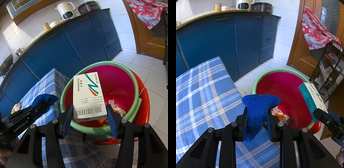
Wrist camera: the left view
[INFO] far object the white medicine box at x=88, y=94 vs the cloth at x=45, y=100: the cloth
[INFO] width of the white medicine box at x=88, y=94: 49 millimetres
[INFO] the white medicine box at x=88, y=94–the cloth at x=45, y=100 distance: 110 millimetres
